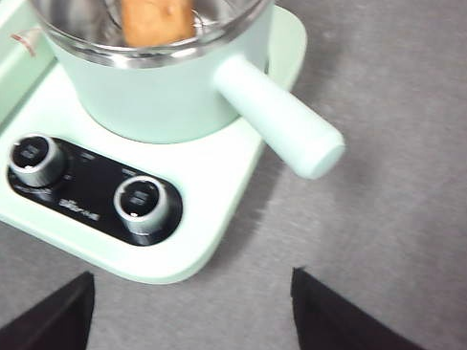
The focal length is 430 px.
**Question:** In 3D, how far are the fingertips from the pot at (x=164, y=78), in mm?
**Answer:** 157 mm

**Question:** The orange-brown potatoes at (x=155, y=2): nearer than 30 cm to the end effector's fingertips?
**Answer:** yes

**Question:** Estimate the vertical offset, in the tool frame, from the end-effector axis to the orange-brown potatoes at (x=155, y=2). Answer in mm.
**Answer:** up 79 mm

